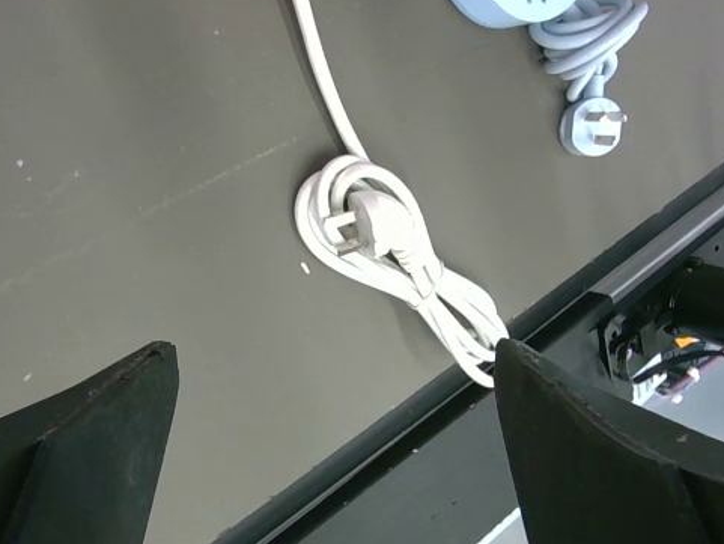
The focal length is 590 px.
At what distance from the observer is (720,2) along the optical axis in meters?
0.458

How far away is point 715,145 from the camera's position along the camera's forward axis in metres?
0.506

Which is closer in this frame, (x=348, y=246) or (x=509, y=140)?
(x=348, y=246)

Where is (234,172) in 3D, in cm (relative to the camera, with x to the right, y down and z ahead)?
(-6.2, -4.8, 28.0)

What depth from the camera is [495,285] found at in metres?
0.400

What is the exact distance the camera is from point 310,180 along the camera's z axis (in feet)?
0.972

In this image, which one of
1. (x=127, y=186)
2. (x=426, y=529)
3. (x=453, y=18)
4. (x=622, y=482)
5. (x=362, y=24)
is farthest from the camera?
(x=426, y=529)

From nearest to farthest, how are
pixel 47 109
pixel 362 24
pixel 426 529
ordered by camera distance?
pixel 47 109 < pixel 362 24 < pixel 426 529

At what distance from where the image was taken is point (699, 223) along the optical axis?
1.697 ft

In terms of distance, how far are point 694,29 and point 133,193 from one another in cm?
42.4

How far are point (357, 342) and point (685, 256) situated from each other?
1.053 feet

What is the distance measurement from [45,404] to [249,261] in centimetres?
20.1

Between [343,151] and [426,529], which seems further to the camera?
[426,529]

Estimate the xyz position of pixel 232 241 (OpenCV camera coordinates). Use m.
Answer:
(-0.064, -0.015, 0.288)

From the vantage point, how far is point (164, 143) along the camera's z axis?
259mm

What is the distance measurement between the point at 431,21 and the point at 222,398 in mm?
231

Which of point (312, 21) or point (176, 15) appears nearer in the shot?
point (176, 15)

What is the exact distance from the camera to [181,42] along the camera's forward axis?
25.3 cm

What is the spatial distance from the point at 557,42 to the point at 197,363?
0.273 metres

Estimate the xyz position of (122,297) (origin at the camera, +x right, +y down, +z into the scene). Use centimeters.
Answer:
(-11.1, 1.2, 26.5)

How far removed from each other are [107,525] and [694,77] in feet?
1.675

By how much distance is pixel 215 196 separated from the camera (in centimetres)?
27.8

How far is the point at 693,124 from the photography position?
0.480m
